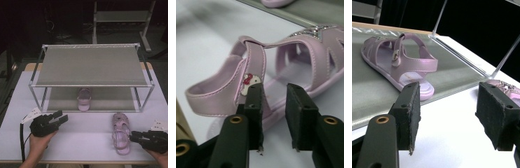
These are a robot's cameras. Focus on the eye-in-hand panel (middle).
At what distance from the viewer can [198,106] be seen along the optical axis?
10.3 centimetres

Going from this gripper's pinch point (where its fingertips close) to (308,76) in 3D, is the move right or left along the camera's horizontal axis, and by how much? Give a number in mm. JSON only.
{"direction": "right", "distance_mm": 45}

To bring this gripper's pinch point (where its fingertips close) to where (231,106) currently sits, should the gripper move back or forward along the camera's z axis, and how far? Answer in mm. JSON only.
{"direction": "back", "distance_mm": 18}

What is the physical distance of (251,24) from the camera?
0.904ft

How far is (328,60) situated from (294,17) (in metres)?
0.16

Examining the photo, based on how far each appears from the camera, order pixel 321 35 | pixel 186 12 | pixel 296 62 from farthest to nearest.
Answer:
pixel 186 12
pixel 296 62
pixel 321 35

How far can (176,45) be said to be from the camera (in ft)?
0.97

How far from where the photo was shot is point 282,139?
0.467 ft

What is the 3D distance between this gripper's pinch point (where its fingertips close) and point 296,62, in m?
0.09

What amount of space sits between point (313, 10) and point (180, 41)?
255 millimetres

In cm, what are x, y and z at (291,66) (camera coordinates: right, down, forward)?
(3.8, -2.1, 18.3)

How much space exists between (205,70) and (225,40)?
0.228ft

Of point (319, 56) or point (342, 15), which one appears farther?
point (342, 15)

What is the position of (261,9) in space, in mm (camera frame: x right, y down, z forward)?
(3, -146, 297)

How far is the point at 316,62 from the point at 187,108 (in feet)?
0.54

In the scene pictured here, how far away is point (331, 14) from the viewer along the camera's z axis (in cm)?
23.5

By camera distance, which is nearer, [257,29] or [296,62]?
[296,62]

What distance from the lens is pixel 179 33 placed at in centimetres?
32.3

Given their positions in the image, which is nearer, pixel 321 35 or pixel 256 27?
pixel 321 35

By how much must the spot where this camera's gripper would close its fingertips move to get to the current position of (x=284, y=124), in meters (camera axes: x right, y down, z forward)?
(0.017, 0.032, 0.038)

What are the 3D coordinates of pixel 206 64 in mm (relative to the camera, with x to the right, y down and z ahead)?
(-84, -30, 236)

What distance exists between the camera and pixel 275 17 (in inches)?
10.64

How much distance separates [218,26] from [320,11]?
0.19 metres

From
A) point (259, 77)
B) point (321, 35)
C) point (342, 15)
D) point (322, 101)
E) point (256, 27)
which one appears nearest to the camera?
point (259, 77)

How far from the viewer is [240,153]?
0.05 m

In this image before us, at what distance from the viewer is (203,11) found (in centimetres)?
36.2

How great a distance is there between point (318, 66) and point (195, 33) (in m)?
0.28
